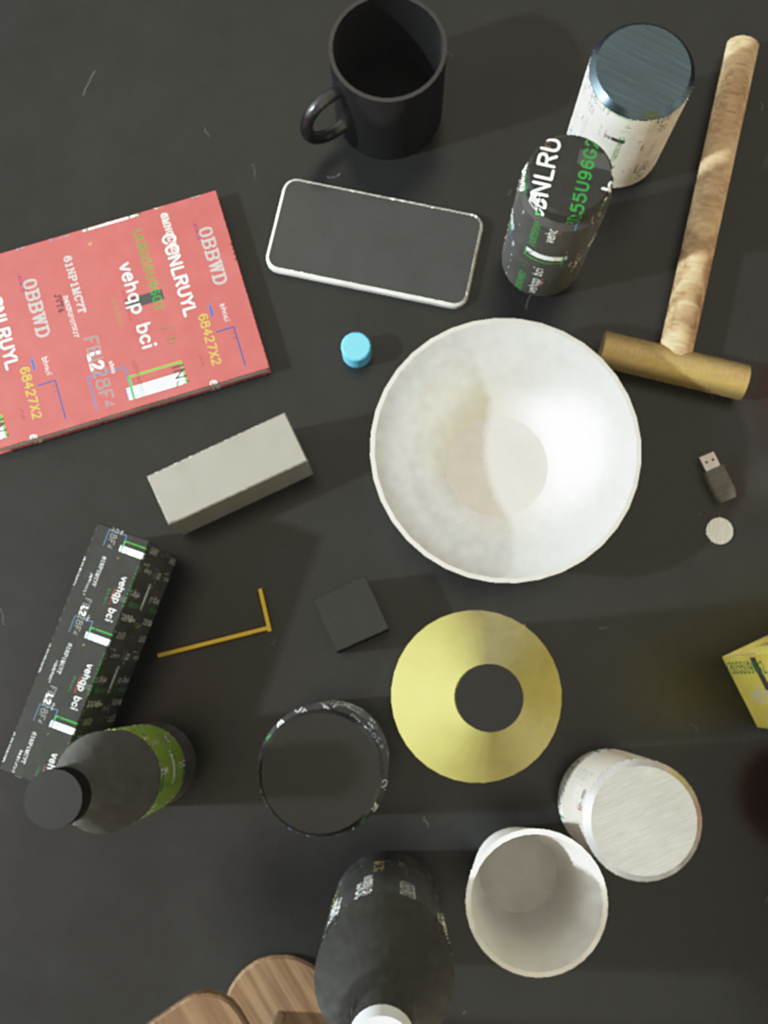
**Can you tell how far the coin located at column 719, row 531 is from the camera, in centimetres? Format: JSON**
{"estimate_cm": 78.9}

**Can you tell how far the cylinder located at column 356, row 349 is from the camera, in centimetres? Format: JSON**
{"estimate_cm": 79.5}

**Can you tell how far the hammer located at column 698, row 253 is from the camera, in centimetres? Format: JSON**
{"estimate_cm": 79.9}

**Can you tell how far the jar located at column 556, row 214 is from the camera, in centimetres? Format: JSON**
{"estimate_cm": 68.2}

**Can you tell how far the surface at column 179, row 389 is from the camera, in centimetres? Format: JSON**
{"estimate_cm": 79.9}

**Can you tell how far the surface at column 591, row 473 is from the camera, in centimetres? Format: JSON**
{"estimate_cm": 77.6}

